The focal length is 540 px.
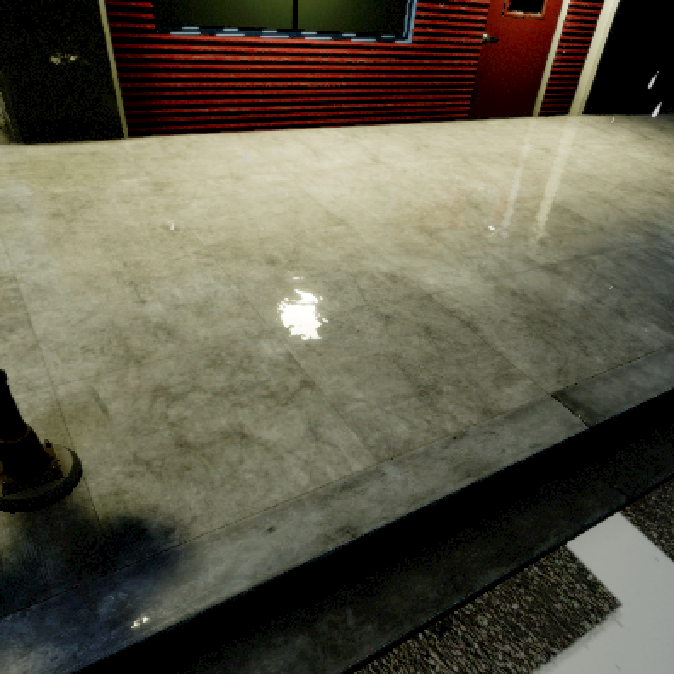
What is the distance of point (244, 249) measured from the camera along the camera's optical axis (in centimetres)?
445

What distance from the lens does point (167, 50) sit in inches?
243

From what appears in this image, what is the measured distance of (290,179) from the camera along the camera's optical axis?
5732 millimetres

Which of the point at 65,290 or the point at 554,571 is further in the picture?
the point at 65,290

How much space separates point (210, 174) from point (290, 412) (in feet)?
11.3

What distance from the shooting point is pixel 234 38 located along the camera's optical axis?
6.42 m

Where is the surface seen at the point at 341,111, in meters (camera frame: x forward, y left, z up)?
(7.42, -0.10, 2.79)

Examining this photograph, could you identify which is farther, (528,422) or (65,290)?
(65,290)

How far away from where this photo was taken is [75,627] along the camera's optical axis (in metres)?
1.93

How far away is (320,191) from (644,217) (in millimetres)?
3466

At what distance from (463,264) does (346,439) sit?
2.30m

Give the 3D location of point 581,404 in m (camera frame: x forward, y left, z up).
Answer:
(3.13, -1.48, -0.41)

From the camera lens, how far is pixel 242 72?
21.7ft

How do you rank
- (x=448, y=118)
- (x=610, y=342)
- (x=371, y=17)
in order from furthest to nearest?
(x=448, y=118) > (x=371, y=17) > (x=610, y=342)

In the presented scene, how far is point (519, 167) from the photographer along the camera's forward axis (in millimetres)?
6757

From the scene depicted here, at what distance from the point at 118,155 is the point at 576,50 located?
23.0 feet

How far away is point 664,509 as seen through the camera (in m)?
2.85

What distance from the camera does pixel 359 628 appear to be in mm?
2159

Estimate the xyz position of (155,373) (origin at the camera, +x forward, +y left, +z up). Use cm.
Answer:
(316, 100, -23)

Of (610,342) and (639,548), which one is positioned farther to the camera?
(610,342)

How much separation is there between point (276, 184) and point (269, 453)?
3520 millimetres

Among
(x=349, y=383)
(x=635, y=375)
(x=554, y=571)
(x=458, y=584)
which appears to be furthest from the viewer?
(x=635, y=375)

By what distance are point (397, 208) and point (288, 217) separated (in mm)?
1080
